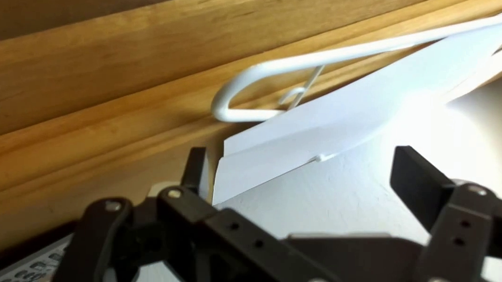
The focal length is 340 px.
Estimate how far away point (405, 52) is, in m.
0.222
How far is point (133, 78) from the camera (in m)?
0.191
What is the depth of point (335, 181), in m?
0.447
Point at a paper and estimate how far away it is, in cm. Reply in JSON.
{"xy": [328, 125], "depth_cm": 25.5}
